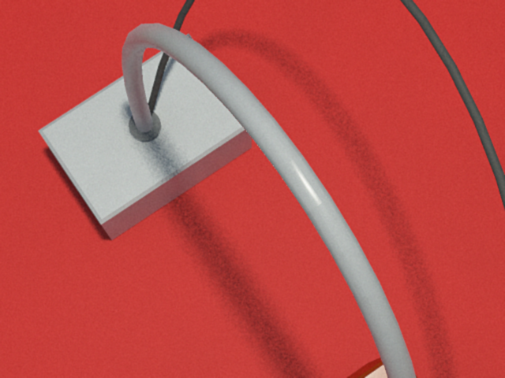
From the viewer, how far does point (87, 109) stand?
28.73 inches

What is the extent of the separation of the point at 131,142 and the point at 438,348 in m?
0.229

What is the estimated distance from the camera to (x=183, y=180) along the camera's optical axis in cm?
75.3

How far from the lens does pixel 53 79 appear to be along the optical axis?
2.632ft

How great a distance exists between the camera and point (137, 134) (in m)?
0.722

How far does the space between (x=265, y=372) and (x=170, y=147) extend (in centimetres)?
15.4

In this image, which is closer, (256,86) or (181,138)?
(181,138)

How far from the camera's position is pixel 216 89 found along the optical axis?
0.433 m

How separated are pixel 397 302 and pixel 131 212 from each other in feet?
0.575

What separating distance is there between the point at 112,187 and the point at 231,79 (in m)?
0.301

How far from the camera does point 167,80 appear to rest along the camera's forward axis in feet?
2.406

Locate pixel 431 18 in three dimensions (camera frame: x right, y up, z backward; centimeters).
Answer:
(11.6, 11.1, -81.2)

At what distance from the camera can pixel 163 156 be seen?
72.5cm

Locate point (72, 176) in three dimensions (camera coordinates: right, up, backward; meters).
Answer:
(-0.104, 0.007, -0.723)

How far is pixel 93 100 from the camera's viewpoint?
0.731 m

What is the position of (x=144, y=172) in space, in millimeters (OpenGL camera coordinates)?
(-62, 9, -723)

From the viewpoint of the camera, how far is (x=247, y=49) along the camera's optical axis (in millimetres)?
807

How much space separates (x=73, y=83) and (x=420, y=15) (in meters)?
0.347

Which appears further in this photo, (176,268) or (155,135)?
(176,268)

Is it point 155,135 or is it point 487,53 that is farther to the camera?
point 487,53

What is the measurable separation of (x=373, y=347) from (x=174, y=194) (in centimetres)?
15.5
